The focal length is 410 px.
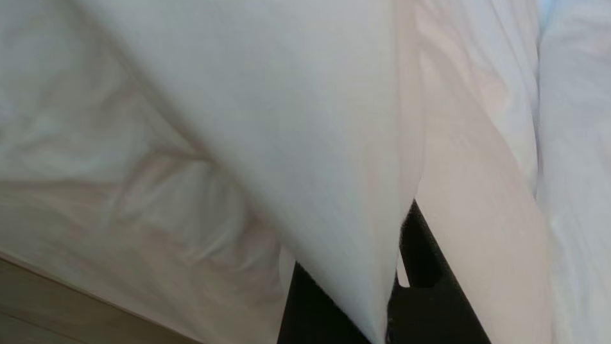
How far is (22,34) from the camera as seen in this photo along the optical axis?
24.6 cm

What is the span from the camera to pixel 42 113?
0.834 ft

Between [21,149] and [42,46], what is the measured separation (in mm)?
63

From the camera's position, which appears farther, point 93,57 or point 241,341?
point 241,341

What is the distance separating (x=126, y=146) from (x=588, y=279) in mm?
406

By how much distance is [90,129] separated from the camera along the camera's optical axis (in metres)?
0.27

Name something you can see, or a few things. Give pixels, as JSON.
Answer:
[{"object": "duvet", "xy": [275, 107]}]

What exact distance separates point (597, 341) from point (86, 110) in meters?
0.44

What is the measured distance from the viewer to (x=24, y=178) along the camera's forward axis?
0.27 m

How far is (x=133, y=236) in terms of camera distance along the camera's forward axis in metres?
0.30

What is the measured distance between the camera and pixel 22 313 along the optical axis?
2.232 ft

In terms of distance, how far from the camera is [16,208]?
300 millimetres

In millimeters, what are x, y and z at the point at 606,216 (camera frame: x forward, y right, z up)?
(409, 311, -46)

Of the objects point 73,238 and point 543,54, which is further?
point 543,54

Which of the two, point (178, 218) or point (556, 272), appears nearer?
point (178, 218)

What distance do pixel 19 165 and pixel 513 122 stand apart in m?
0.45

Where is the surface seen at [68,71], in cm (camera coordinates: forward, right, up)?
(25.5, -14.1, 6.0)

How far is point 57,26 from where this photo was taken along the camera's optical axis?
0.823 feet
